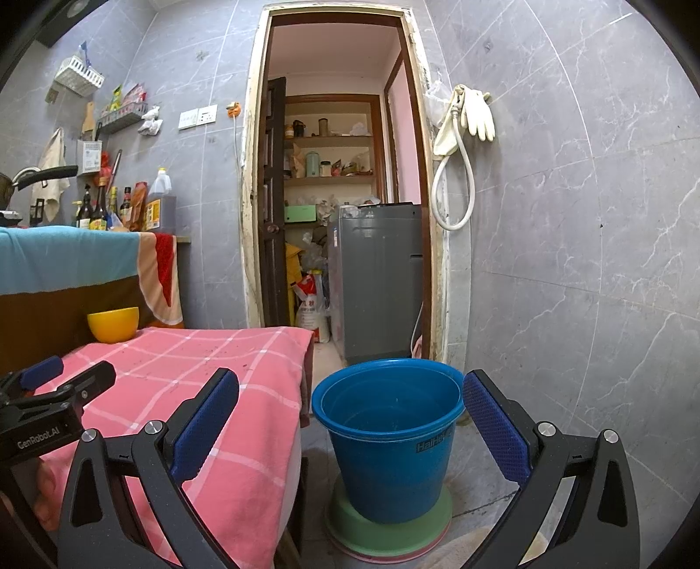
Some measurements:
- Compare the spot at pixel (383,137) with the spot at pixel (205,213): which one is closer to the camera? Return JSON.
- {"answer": "spot at pixel (205,213)"}
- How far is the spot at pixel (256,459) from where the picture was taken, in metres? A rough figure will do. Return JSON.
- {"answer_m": 0.19}
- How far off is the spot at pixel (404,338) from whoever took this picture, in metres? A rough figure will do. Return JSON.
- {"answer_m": 1.34}
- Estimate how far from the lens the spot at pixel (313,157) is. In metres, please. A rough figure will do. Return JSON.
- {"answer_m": 1.96}
